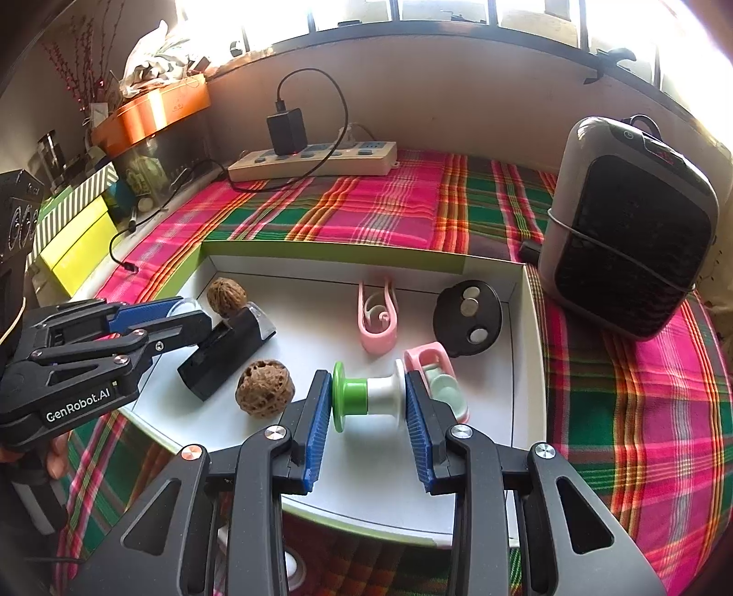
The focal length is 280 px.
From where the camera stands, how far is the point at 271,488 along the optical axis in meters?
0.055

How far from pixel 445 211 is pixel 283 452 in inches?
9.98

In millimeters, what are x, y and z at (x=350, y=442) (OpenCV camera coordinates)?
(-7, 67, 129)

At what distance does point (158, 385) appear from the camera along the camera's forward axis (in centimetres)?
15.5

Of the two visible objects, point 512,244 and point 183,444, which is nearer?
point 183,444

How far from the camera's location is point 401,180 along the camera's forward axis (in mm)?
314

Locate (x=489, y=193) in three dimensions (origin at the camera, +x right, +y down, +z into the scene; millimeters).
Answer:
(144, -131, 283)

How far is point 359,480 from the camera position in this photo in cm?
11.5

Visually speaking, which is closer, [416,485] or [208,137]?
[416,485]

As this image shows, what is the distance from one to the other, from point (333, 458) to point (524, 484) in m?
0.091

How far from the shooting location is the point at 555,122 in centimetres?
26.9

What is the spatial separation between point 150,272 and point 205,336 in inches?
7.39

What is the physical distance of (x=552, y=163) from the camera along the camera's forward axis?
318mm

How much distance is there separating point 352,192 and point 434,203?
3.56 inches

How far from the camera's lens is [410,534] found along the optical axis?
0.307ft

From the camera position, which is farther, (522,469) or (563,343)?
(563,343)

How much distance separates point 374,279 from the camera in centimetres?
18.6

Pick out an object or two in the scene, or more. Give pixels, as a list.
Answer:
- grey heater [627, 229]
